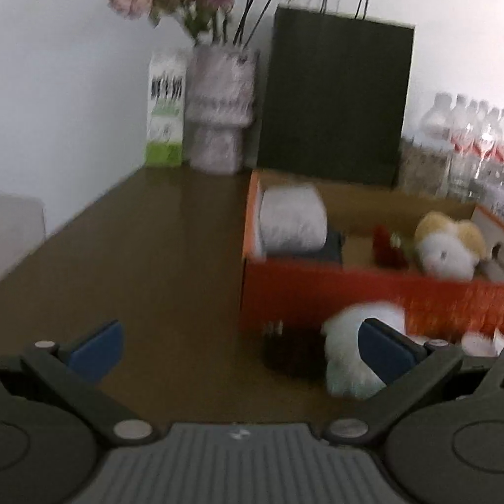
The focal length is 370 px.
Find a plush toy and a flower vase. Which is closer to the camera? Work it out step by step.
Plush toy: pixel (448, 246), depth ≈ 36.6 cm
Flower vase: pixel (221, 73), depth ≈ 60.6 cm
Compare the depths: 36.6 < 60.6
Closer to the camera: plush toy
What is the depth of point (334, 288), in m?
0.263
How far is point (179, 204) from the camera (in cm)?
53.9
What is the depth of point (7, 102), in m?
0.796
